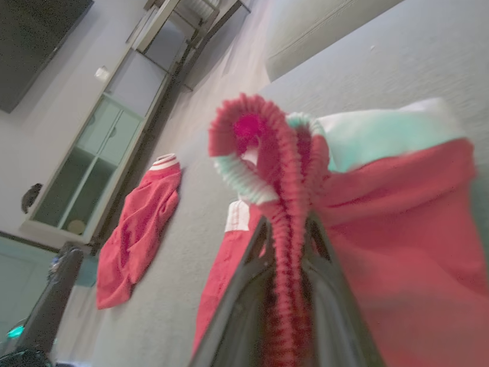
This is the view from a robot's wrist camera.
Tell me the actual length of the garment at 129,251. In centimeters, please. Just the number.
26.3
How far is the garment at 129,251 from me, looking through this camera (centimeters)? Just the number.
43.1
